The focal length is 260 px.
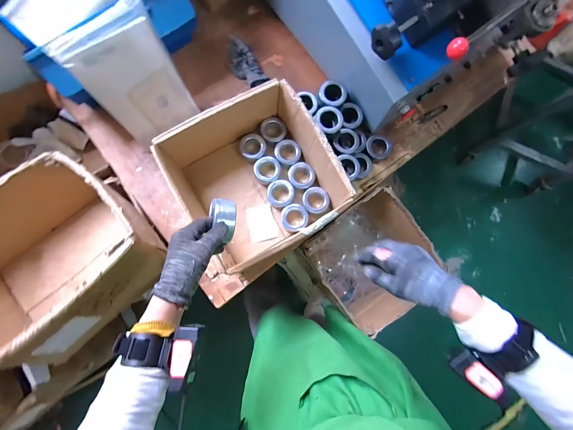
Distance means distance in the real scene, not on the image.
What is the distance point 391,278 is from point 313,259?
0.628 metres

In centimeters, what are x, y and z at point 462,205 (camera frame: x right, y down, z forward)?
(95.2, -5.3, 142.9)

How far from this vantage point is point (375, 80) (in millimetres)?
591

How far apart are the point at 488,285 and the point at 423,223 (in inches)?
17.99

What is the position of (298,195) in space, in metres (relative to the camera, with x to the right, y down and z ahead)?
(0.031, -0.051, 0.706)

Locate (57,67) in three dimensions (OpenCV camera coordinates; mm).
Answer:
(-449, -289, 520)

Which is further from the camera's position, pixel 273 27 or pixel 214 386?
pixel 214 386

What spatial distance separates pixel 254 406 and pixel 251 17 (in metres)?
0.984

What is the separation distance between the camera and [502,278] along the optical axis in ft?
4.693

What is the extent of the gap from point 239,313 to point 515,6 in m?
1.253

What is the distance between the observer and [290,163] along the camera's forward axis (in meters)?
0.697

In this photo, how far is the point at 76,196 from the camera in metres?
0.671

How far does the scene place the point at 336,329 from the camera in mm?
727

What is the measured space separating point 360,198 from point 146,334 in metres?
0.591

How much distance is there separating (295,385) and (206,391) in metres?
0.843

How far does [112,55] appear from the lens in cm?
57.3

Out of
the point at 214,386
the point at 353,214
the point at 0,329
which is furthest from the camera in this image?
the point at 214,386

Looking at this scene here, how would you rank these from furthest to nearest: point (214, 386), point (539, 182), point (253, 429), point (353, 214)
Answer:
point (539, 182) > point (214, 386) > point (353, 214) > point (253, 429)

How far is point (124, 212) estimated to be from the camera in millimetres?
531

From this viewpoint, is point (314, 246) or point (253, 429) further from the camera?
point (314, 246)

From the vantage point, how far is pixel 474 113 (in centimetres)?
128.7

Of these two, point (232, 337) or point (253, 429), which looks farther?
point (232, 337)

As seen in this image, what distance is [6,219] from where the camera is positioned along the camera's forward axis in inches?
22.98
